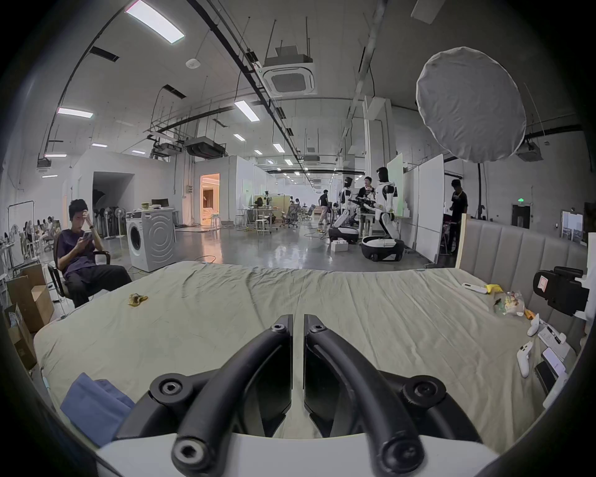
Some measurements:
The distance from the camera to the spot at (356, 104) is 14 feet.
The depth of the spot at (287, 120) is 20 feet.
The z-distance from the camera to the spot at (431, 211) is 8 feet.
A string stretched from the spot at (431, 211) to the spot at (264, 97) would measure 15 feet.
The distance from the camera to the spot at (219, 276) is 3 feet.
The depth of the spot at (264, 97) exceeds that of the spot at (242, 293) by 10 feet.
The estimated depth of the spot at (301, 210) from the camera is 23 feet.
